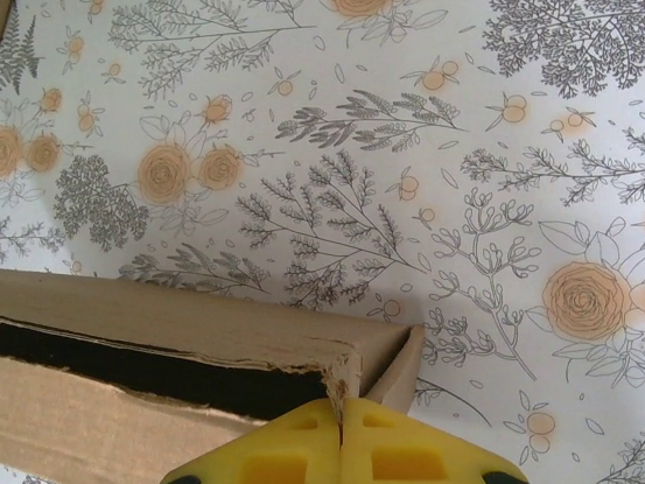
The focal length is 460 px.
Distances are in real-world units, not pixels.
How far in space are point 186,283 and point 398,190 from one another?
0.14 meters

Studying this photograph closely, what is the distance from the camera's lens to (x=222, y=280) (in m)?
0.28

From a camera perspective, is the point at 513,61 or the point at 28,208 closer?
the point at 513,61

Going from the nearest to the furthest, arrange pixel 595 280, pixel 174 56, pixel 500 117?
pixel 595 280
pixel 500 117
pixel 174 56

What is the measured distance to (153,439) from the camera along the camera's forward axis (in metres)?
0.12

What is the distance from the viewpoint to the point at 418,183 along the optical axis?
0.25m

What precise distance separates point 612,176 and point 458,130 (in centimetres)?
8.1

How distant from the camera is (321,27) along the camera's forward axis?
0.917ft

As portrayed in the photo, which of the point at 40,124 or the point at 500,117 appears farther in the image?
the point at 40,124

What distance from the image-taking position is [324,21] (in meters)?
0.28

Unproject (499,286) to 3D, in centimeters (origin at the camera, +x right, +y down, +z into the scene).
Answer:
(9.3, 2.3, 23.5)

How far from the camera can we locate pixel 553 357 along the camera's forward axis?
0.22 metres

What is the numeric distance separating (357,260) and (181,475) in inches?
7.86

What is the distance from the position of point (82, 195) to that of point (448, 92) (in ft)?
0.83

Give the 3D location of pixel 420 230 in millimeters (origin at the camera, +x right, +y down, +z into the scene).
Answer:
(54, -6, 250)

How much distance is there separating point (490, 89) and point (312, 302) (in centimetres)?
15.4

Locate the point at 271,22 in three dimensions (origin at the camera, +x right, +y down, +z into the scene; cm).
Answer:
(-3.2, -13.9, 29.0)

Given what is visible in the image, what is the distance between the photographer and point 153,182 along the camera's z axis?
1.003 ft

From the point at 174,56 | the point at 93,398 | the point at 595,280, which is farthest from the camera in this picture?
the point at 174,56

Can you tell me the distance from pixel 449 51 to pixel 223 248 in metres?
0.18

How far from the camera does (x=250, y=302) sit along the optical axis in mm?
265

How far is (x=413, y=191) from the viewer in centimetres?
25.3

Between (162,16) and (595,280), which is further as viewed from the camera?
(162,16)
